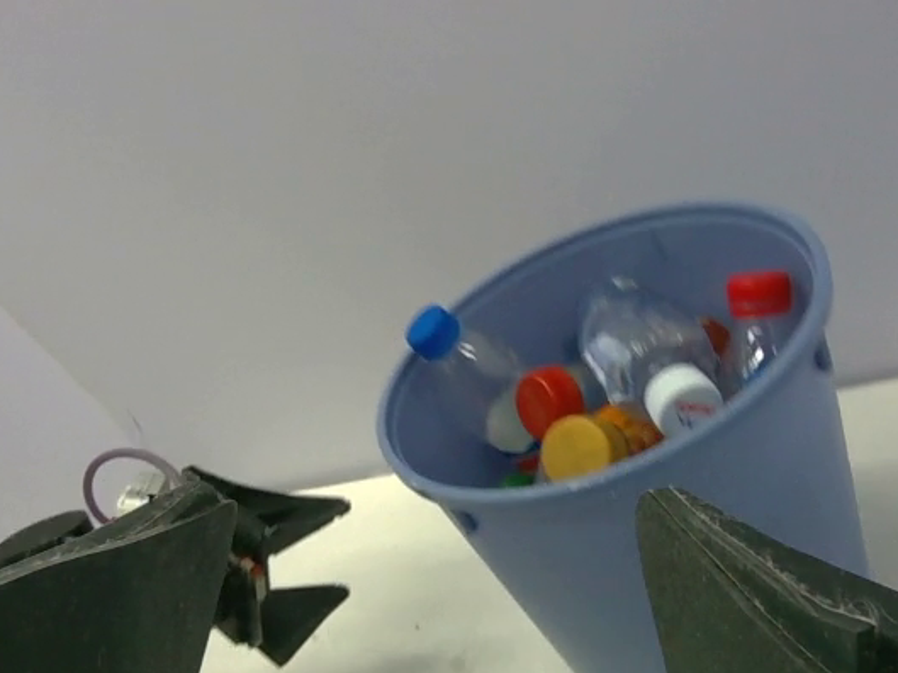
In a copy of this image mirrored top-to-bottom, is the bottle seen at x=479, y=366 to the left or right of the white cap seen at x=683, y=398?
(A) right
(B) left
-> B
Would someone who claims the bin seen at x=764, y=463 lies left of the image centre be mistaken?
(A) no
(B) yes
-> B
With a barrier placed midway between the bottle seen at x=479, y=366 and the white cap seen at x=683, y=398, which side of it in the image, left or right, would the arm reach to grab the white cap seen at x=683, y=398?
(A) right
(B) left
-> A
